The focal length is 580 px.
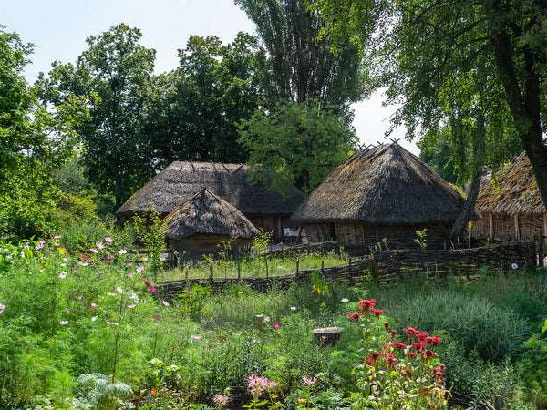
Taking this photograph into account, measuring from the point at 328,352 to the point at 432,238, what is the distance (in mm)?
14524

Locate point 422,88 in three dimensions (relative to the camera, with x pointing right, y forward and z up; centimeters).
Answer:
(345, 1336, 269)

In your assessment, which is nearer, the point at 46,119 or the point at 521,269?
the point at 521,269

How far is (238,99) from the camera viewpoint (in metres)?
37.2

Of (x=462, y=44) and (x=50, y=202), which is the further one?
(x=50, y=202)

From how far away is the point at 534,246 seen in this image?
13.3m

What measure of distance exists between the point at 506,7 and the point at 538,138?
2.82 meters

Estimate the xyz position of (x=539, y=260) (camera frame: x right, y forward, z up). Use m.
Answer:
(6.25, 13.54, -1.30)

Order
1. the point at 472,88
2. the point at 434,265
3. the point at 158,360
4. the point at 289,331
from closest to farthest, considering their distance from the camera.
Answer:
the point at 158,360, the point at 289,331, the point at 434,265, the point at 472,88

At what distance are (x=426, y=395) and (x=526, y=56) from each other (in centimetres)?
1121

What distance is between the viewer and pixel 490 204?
2461 cm

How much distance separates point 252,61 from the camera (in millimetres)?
36129

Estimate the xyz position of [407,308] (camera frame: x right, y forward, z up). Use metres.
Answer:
(1.78, 7.68, -1.38)

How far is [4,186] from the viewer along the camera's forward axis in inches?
558

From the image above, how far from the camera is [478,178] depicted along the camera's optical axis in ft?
56.1

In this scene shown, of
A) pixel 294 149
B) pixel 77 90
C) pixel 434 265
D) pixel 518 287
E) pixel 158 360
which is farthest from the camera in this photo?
pixel 77 90

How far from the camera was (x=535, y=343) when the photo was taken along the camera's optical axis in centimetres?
587

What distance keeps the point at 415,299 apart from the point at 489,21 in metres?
6.45

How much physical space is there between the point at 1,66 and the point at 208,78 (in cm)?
2206

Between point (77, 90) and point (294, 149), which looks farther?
point (77, 90)

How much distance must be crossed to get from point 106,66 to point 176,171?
12059mm

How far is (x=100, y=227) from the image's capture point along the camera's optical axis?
21380 mm

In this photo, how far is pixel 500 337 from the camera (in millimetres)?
6430
